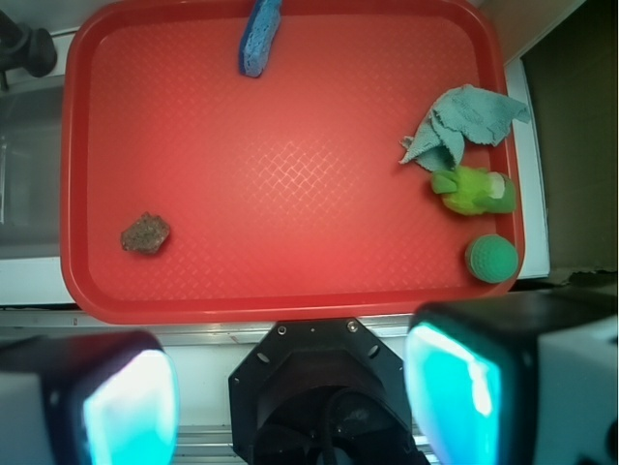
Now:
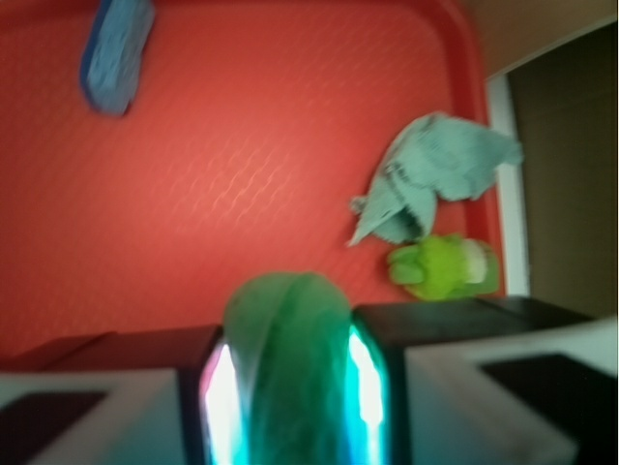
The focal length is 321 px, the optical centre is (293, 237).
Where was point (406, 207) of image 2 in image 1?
[442, 141]
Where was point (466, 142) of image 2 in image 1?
[487, 103]
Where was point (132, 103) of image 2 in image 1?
[264, 70]
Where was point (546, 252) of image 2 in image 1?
[559, 194]
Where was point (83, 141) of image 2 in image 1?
[232, 91]
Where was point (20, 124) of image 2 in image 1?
[193, 77]
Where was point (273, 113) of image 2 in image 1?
[351, 82]
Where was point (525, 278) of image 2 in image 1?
[544, 219]
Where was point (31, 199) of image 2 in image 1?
[196, 122]
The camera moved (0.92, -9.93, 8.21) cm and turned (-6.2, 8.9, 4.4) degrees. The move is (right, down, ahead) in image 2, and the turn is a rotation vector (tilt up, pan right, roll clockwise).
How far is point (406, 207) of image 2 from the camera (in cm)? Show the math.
In image 1: (442, 141)
Lens distortion: small
Without the rotation = (442, 141) rotated by (6.2, -8.9, -4.4) degrees = (381, 99)
Shift in y = 99 - 207 = -108 px
Pixels from centre = 99 - 237 = -138 px
Depth = (focal length * move down - pixels from centre * move ahead) / shift = (321 * (-9.93) - (-138) * 8.21) / (-108) = (-3187.53 - (-1132.98)) / (-108) = -2054.55 / (-108) = 19.0 cm
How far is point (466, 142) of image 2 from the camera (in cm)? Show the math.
In image 1: (487, 103)
Lens distortion: too large to triangulate
Estimated depth: about 19.3 cm
